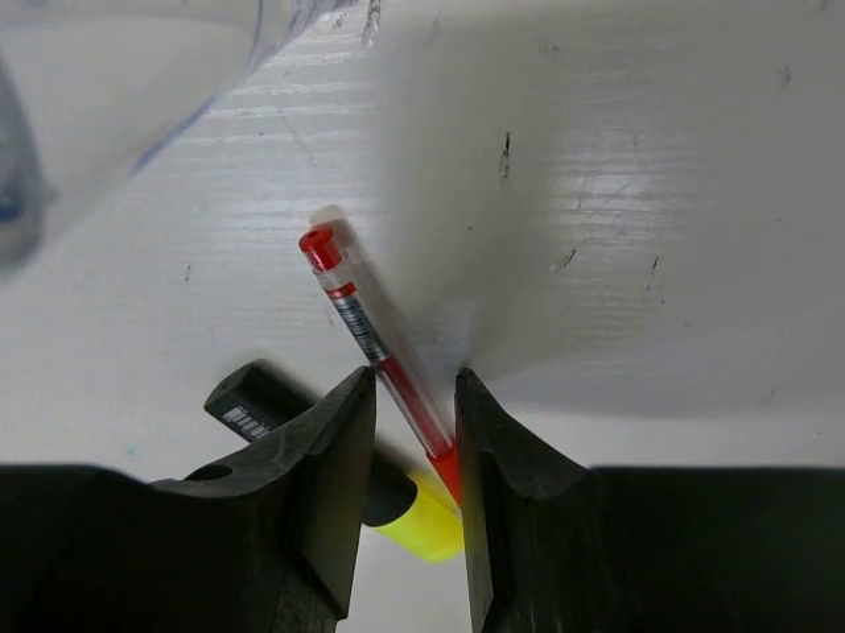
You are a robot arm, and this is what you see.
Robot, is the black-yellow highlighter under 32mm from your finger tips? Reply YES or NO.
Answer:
NO
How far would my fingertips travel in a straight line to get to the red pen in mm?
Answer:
4mm
